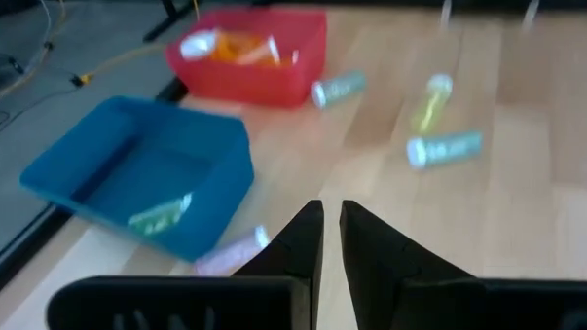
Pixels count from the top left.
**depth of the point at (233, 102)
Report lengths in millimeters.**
410

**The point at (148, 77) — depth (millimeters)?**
2313

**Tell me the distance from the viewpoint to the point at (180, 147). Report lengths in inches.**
14.3

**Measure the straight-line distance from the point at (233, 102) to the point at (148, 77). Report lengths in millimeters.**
2211

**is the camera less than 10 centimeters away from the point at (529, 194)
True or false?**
False

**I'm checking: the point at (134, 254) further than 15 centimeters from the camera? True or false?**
True

